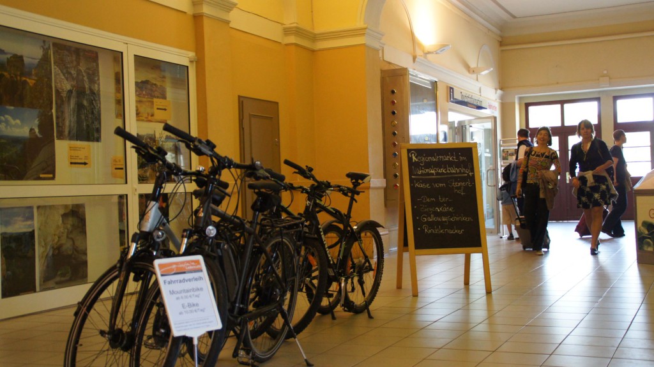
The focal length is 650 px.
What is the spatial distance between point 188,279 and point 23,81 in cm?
306

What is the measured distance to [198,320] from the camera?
2.40 metres

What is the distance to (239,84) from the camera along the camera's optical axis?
22.6 ft

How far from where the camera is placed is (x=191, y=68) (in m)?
6.21

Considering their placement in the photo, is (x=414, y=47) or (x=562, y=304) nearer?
(x=562, y=304)

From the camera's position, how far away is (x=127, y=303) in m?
2.54

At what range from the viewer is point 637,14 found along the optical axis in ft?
46.4

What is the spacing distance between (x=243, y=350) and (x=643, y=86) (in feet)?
45.1

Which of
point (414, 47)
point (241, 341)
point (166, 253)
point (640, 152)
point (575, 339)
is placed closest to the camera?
point (166, 253)

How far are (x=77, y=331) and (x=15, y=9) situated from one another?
304 cm

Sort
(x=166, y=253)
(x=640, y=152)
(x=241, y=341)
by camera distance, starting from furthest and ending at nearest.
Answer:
1. (x=640, y=152)
2. (x=241, y=341)
3. (x=166, y=253)

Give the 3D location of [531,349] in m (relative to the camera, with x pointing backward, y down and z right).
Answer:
(-3.35, 0.85, 1.05)

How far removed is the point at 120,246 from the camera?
18.2ft

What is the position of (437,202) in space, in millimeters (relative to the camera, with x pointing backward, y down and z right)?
(-5277, 150, 891)

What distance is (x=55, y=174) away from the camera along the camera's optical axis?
4.99 m

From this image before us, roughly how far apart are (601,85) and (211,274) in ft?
45.2

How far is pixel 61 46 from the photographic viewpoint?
5.01 metres

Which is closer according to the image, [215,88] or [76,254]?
[76,254]

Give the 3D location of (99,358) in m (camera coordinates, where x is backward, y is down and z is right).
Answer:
(-2.57, 0.69, -0.90)

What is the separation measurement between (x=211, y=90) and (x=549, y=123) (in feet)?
36.7

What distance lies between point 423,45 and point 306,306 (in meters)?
7.40

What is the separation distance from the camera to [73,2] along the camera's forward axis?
5.05m

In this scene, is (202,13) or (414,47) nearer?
(202,13)
